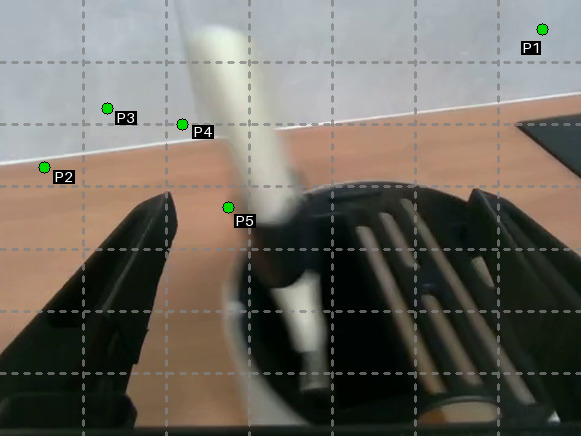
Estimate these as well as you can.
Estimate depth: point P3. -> 615 millimetres from the camera.
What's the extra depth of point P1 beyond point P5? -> It's 151 millimetres farther away.
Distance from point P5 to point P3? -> 273 millimetres
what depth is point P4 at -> That's 662 millimetres.
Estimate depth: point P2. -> Approximately 591 millimetres.
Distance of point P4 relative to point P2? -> Around 217 millimetres, point to point.
